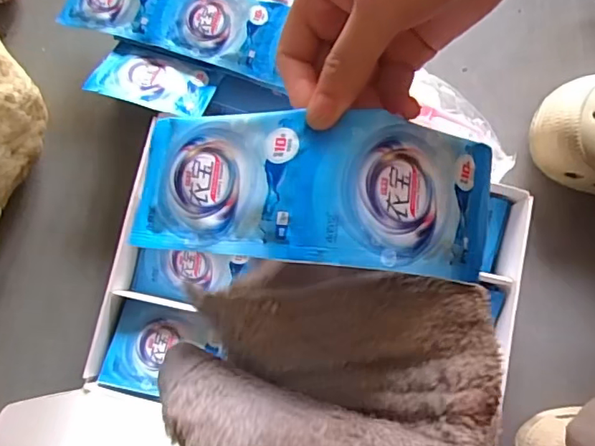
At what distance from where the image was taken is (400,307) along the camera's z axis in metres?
0.235

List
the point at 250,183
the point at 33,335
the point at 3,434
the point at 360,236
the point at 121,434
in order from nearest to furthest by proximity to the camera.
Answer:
the point at 360,236 → the point at 250,183 → the point at 3,434 → the point at 121,434 → the point at 33,335

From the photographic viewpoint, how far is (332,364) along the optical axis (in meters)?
0.246

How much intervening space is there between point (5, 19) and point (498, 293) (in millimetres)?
484

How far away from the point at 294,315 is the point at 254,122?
0.089 meters

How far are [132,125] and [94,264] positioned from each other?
0.427 ft

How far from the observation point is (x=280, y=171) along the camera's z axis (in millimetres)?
225

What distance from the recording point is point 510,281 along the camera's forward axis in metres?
0.386

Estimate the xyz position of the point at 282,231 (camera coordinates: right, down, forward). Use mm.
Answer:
(-6, 4, 221)

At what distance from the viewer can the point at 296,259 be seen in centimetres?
21.7

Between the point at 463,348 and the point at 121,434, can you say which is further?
the point at 121,434

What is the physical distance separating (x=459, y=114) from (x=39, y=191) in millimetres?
355

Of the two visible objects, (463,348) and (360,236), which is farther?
(463,348)

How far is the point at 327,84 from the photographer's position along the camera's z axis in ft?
0.715

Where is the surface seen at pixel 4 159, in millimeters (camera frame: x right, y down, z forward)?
(-219, -47, 397)

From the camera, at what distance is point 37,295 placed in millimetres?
429

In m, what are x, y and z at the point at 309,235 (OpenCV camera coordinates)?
(0.005, 0.005, 0.217)

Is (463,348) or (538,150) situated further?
(538,150)

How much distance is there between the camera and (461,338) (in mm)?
238

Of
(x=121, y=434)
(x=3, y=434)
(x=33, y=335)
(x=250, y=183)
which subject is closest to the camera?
(x=250, y=183)

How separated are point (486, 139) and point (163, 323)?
0.979 ft

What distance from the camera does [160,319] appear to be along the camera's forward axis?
39.4 centimetres

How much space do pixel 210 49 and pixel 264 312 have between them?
26.3 centimetres
